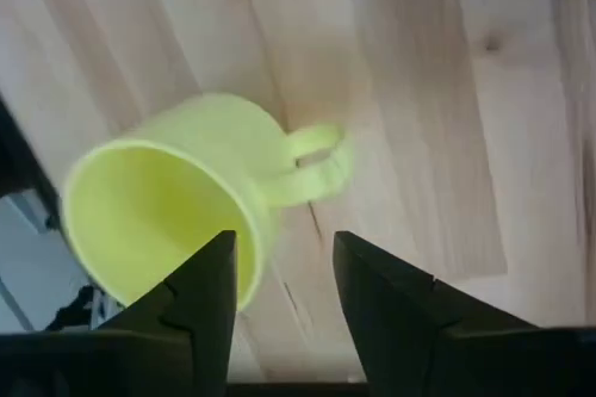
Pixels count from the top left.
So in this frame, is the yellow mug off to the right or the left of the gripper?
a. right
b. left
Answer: b.
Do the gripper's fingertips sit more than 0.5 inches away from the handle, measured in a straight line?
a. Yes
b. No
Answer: a.
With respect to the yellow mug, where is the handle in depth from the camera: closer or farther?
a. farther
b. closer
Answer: b.
